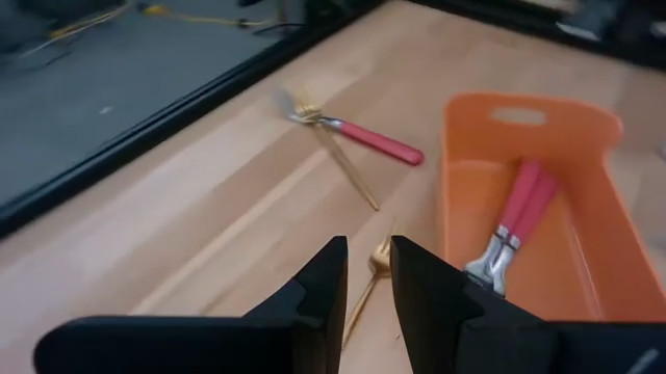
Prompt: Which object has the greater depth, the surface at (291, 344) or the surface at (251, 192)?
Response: surface at (251, 192)

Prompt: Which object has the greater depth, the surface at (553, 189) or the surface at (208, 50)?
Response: surface at (208, 50)

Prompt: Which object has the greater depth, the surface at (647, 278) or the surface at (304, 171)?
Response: surface at (304, 171)

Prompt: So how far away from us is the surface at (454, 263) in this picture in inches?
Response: 10.5

